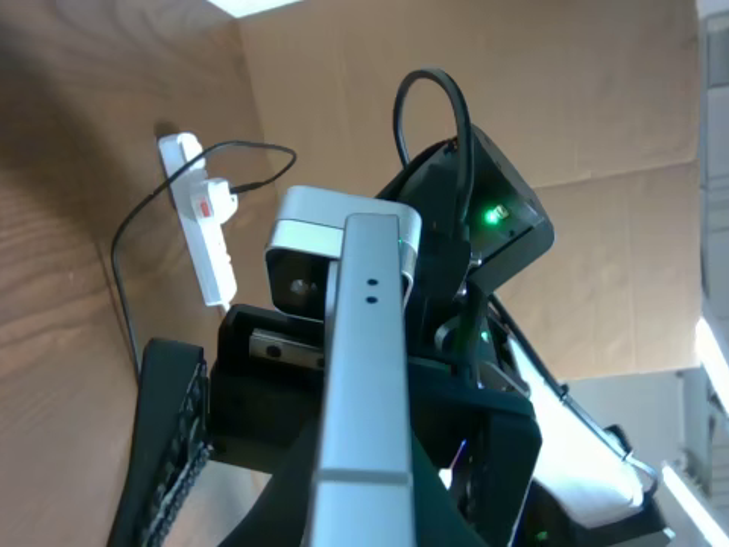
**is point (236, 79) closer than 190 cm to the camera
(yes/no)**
Yes

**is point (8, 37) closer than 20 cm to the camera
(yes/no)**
No

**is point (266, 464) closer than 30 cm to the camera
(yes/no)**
Yes

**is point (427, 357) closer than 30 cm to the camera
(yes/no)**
Yes

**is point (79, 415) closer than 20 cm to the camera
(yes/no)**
No

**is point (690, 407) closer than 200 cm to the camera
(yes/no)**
No

